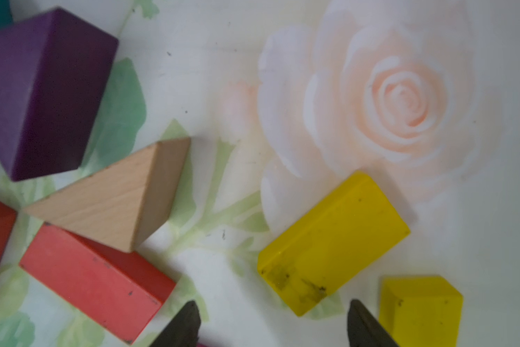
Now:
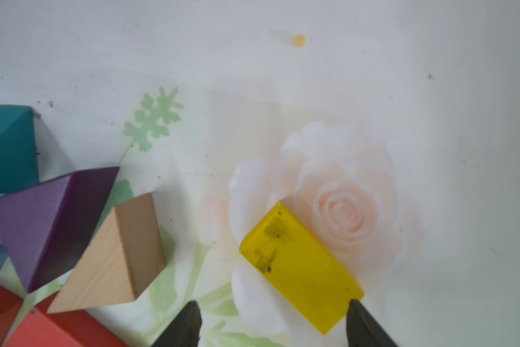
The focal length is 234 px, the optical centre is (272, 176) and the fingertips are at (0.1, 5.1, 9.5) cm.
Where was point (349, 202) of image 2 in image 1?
[411, 86]
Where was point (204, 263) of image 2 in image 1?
[227, 168]
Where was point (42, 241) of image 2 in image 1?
[22, 106]
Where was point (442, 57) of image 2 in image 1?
out of view
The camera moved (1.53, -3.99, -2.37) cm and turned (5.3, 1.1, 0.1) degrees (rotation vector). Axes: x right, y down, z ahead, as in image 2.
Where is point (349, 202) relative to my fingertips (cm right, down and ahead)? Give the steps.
In image 1: (411, 86)
Lens distortion: small
Corrected for the turn = (411, 86) rotated by (-5.3, -1.1, -0.1) degrees = (401, 111)
Parallax in y = 111 - 202 = -91 px
Pixels from centre = 111 - 176 = -65 px
Depth = (focal length · move down - pixels from centre · move ahead) / parallax = (234 · (-3.99) - (-65) · (-2.37)) / (-91) = (-933.66 - 154.05) / (-91) = -1087.71 / (-91) = 12.0 cm
Right of the camera = (x - centre x) · depth / focal length = (349 - 272) · 12.0 / 234 = 3.9 cm
Down from the camera = (y - centre y) · depth / focal length = (202 - 176) · 12.0 / 234 = 1.3 cm
Offset = (right, down, depth) - fingertips = (3.9, 1.3, 12.0) - (0.1, 5.1, 9.5) = (3.8, -3.8, 2.5) cm
Between the fingers? no
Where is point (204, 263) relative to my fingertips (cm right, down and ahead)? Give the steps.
In image 1: (227, 168)
Lens distortion: small
Corrected for the turn = (227, 168) rotated by (-5.3, -1.1, -0.1) degrees = (222, 190)
Parallax in y = 190 - 263 = -73 px
Pixels from centre = 190 - 176 = 14 px
Depth = (focal length · move down - pixels from centre · move ahead) / parallax = (234 · (-3.99) - 14 · (-2.37)) / (-73) = (-933.66 - (-33.18)) / (-73) = -900.48 / (-73) = 12.3 cm
Right of the camera ≈ -3.6 cm
Down from the camera ≈ 4.3 cm
Offset = (right, down, depth) - fingertips = (-3.6, 4.3, 12.3) - (0.1, 5.1, 9.5) = (-3.7, -0.8, 2.8) cm
Between the fingers? no
